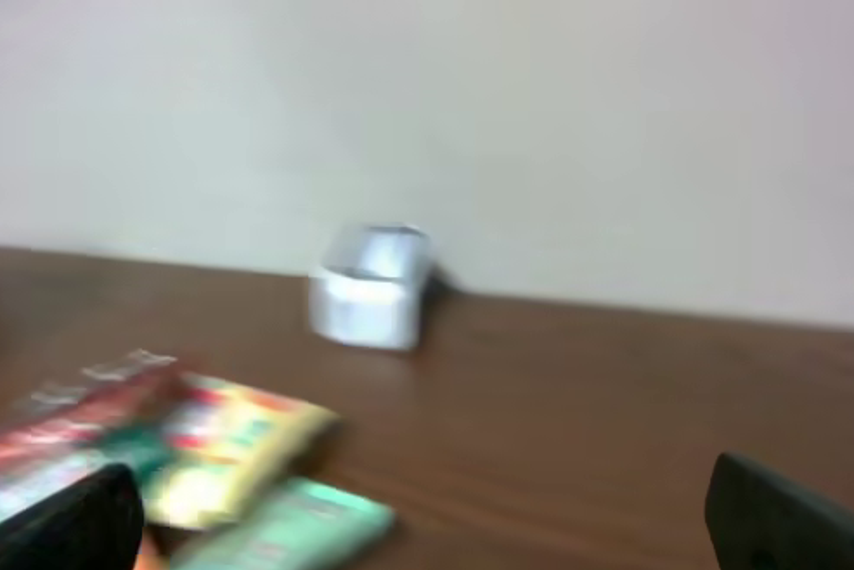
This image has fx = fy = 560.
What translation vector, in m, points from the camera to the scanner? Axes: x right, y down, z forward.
[-0.037, -0.020, 0.494]
